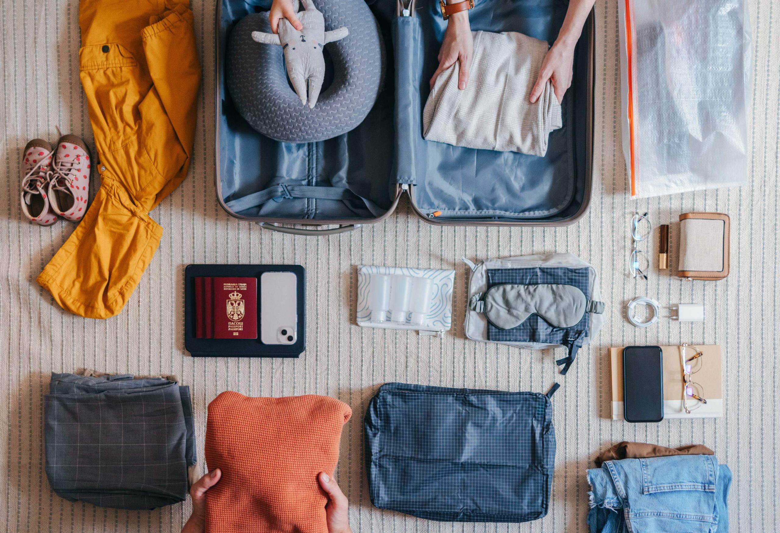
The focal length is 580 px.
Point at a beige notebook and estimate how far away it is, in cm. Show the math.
Pixel: (675, 382)
Endpoints: (612, 381), (722, 382)
Size in pixels = √((722 - 612)² + (382 - 381)²) = 110 px
Actual size ≈ 21.1 cm
Depth = focal length · actual size / size in pixels = 580 · 21.1 / 110 = 111.3 cm
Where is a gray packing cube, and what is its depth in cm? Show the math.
Pixel: (460, 453)
Endpoints: (366, 444), (554, 461)
Size in pixels = √((554 - 366)² + (461 - 444)²) = 189 px
Actual size ≈ 35.6 cm
Depth = focal length · actual size / size in pixels = 580 · 35.6 / 189 = 109.2 cm
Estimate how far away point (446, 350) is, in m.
1.13
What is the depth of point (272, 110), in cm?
98.8
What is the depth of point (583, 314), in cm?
107.7
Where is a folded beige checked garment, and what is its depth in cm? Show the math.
Pixel: (494, 98)
Endpoints: (424, 136), (547, 48)
Size in pixels = √((547 - 424)² + (136 - 48)²) = 151 px
Actual size ≈ 26.9 cm
Depth = focal length · actual size / size in pixels = 580 · 26.9 / 151 = 103.3 cm
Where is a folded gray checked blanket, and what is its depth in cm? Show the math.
Pixel: (118, 439)
Endpoints: (44, 419), (195, 461)
Size in pixels = √((195 - 44)² + (461 - 419)²) = 157 px
Actual size ≈ 30.3 cm
Depth = focal length · actual size / size in pixels = 580 · 30.3 / 157 = 111.9 cm
